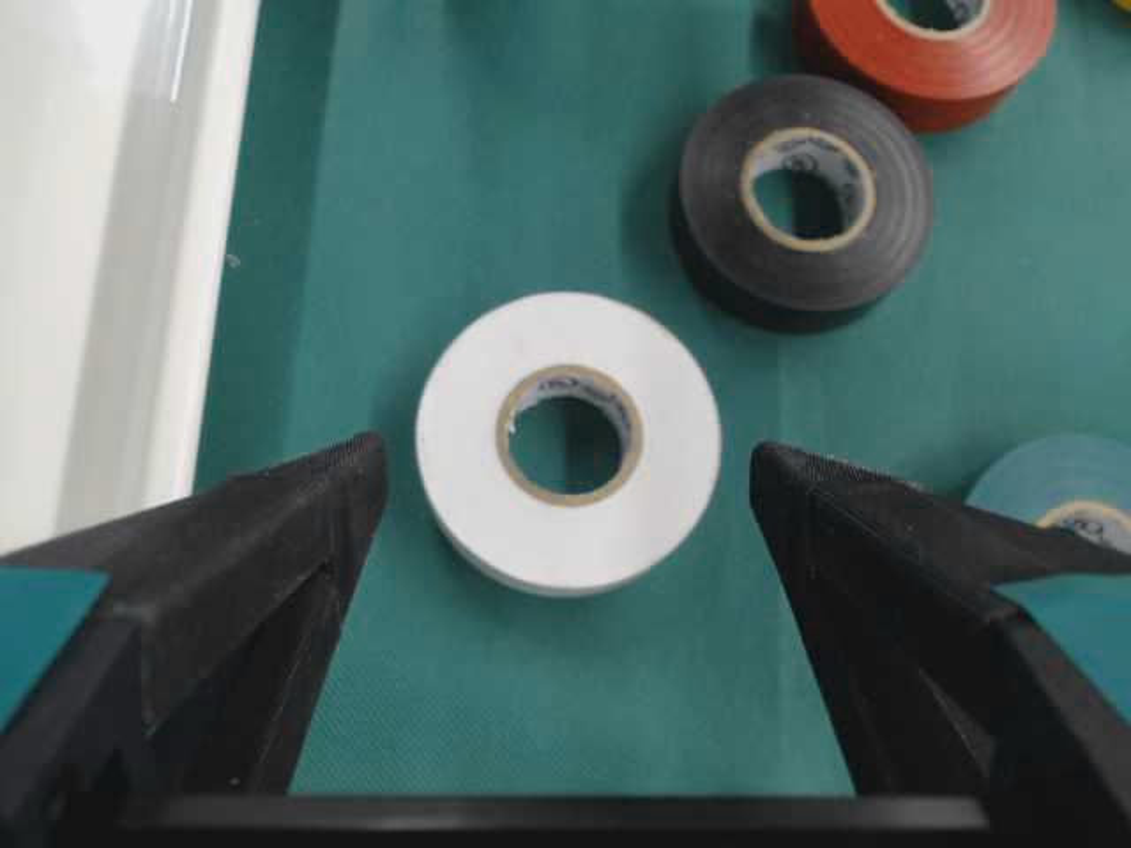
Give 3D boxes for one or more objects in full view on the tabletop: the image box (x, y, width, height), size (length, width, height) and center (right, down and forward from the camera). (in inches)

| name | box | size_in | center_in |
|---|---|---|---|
| black tape roll | [673, 74, 260, 258] | [2.8, 2.6, 0.7] | [2.5, -2.3, 12.2] |

